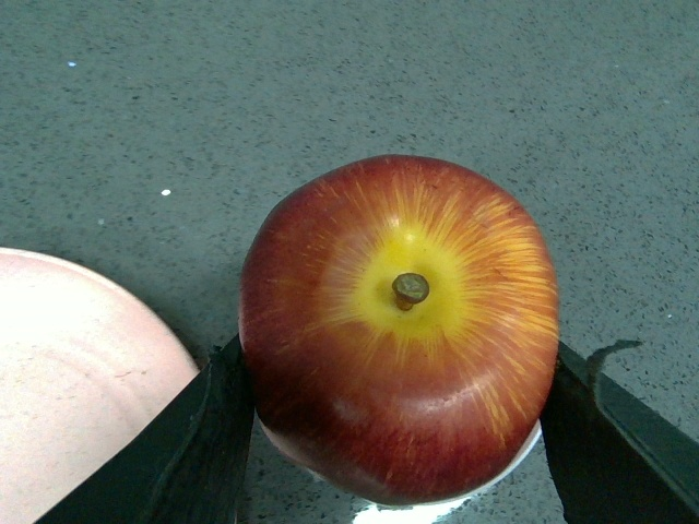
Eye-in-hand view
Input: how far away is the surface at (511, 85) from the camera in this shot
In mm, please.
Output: roughly 284 millimeters
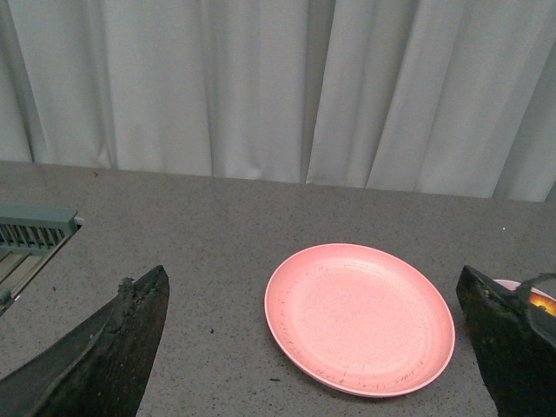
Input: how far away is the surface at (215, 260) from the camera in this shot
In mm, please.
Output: roughly 522 millimeters
